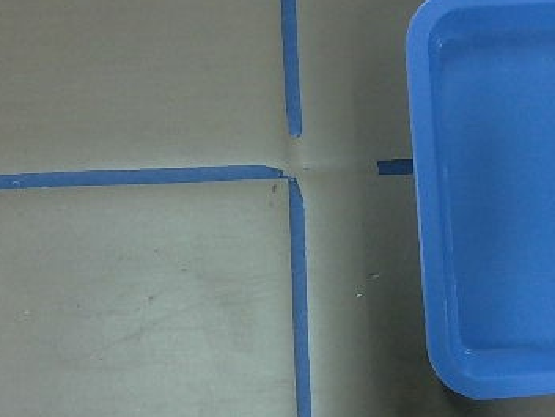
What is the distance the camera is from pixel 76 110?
0.516 meters

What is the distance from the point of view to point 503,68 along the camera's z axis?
0.482 meters

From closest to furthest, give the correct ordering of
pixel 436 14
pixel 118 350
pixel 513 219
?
pixel 436 14
pixel 513 219
pixel 118 350

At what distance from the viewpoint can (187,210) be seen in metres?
0.511

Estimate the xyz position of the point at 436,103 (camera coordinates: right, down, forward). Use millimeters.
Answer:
(107, -72, 486)

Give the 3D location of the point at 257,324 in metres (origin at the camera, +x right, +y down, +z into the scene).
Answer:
(-0.014, 0.081, 0.510)

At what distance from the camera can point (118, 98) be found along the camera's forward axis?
1.681 feet

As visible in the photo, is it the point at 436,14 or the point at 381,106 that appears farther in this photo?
the point at 381,106

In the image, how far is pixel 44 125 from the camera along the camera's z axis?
20.41 inches

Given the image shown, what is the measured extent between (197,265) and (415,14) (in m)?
0.222

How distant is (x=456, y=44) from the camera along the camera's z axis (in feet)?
1.588

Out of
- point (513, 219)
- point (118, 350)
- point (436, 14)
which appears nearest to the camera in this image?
point (436, 14)

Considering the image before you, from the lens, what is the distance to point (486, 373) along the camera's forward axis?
47.3 centimetres

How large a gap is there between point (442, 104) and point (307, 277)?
5.93 inches

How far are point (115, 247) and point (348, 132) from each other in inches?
6.99

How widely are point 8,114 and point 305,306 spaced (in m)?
0.240

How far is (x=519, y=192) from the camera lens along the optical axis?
48.5 cm

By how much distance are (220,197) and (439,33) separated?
18.4 cm

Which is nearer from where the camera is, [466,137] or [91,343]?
[466,137]

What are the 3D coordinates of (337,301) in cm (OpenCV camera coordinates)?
(4.1, 6.4, 50.3)

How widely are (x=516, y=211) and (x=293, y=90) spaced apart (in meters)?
0.174

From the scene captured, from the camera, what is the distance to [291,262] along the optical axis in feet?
1.657

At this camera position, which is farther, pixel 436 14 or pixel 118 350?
pixel 118 350
